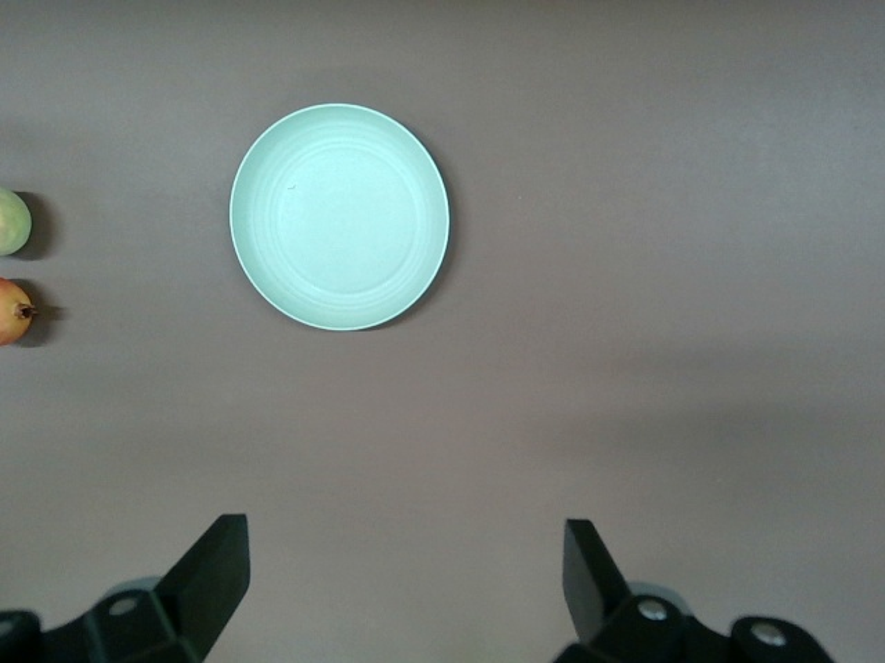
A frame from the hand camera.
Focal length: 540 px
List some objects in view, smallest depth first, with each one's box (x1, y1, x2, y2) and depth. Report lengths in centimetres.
green fruit: [0, 188, 32, 256]; 55.6 cm
mint green plate: [230, 104, 449, 330]; 56.6 cm
pomegranate: [0, 278, 37, 345]; 56.6 cm

